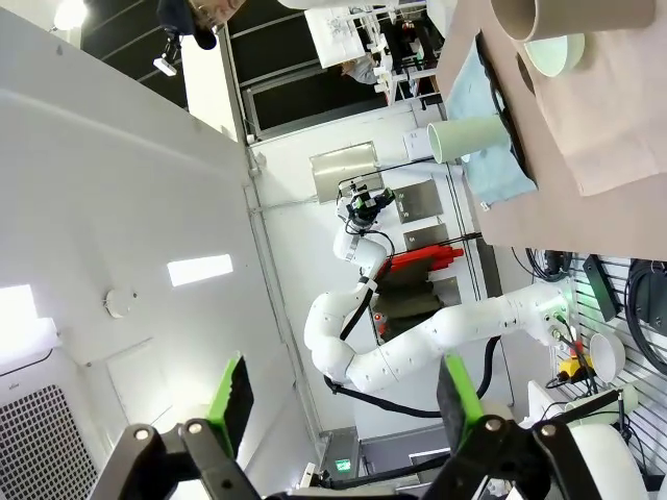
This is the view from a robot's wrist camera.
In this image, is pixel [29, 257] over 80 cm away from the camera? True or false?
True
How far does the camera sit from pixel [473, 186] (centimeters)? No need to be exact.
About 106 cm
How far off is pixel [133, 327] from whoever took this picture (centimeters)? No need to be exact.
About 191 cm
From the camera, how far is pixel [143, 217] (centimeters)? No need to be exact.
About 223 cm
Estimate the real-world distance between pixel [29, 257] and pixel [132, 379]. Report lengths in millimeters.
About 863 mm
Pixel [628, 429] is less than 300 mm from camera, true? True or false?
False
